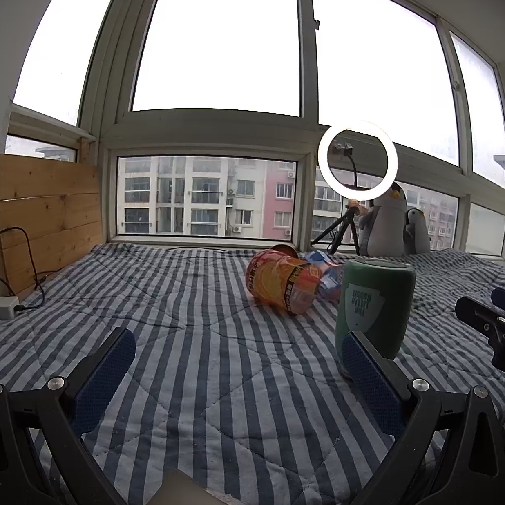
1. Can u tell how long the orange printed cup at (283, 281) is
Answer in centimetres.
11.7
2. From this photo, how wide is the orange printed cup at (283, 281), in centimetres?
8.1
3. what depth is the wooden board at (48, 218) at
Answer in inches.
18.1
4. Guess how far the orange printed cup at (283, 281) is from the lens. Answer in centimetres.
35.2
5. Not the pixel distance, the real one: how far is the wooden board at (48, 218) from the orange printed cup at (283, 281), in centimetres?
53.3
